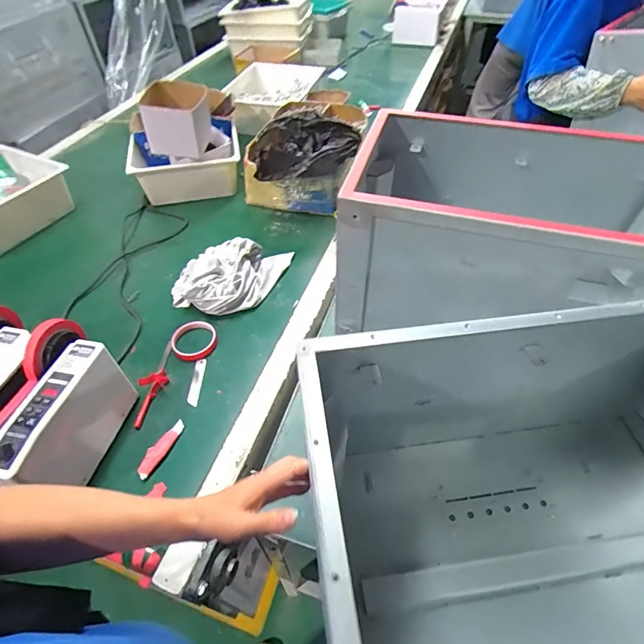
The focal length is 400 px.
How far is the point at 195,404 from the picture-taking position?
70.1cm

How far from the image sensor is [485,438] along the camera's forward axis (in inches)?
25.69

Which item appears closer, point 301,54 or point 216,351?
point 216,351

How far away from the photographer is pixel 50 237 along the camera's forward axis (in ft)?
3.387

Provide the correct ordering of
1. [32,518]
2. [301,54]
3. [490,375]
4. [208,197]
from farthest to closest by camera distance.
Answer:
1. [301,54]
2. [208,197]
3. [490,375]
4. [32,518]

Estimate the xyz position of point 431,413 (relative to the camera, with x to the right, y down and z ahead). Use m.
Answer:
(0.153, 0.128, 0.559)

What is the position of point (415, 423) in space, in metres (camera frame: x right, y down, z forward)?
(0.135, 0.147, 0.579)

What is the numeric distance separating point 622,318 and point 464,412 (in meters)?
0.235

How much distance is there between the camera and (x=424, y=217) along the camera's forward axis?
1.769ft

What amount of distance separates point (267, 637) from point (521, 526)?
2.761ft

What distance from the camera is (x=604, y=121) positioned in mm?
1007

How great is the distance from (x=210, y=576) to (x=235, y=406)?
246 millimetres

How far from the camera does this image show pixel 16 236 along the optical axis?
1062 millimetres

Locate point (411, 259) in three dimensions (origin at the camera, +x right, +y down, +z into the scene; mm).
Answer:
(135, -94, 606)

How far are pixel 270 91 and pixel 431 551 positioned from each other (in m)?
1.611

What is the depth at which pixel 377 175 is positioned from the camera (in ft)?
2.467

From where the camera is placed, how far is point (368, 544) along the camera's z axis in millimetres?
570

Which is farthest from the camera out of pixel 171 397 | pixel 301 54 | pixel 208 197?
pixel 301 54

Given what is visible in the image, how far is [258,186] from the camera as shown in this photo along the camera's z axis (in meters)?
0.995

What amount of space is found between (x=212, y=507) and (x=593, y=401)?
580 millimetres

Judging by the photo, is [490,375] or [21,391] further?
[21,391]

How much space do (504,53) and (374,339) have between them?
2.092 m

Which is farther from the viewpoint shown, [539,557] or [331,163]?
[331,163]
